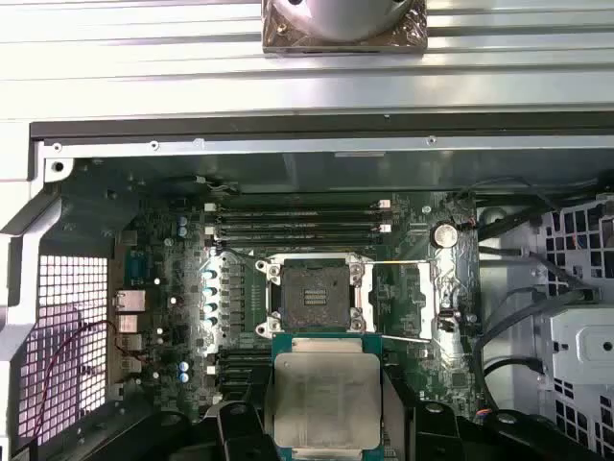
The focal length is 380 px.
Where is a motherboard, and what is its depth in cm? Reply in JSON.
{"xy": [224, 271], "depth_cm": 33.2}
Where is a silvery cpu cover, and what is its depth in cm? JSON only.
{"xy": [299, 26], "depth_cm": 35.7}
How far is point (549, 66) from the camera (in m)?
0.357
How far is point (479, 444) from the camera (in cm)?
10.4
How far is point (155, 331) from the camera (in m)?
0.326
